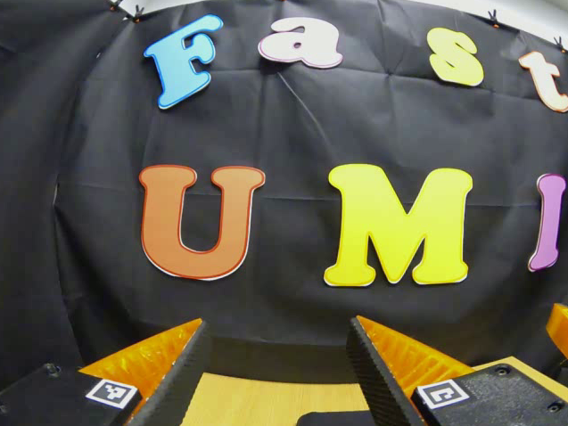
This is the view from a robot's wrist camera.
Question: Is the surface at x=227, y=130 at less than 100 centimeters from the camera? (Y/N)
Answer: Y

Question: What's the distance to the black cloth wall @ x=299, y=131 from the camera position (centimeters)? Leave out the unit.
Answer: 57.4

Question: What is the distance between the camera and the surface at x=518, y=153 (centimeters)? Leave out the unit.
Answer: 52.8

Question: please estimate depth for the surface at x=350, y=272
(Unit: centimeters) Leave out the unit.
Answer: 54.1

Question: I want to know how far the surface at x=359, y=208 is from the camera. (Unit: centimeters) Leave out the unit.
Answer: 54.7

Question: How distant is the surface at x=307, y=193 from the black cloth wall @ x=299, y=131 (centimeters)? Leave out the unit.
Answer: 15.2

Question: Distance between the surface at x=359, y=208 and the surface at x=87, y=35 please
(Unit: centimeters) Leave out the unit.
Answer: 97.0

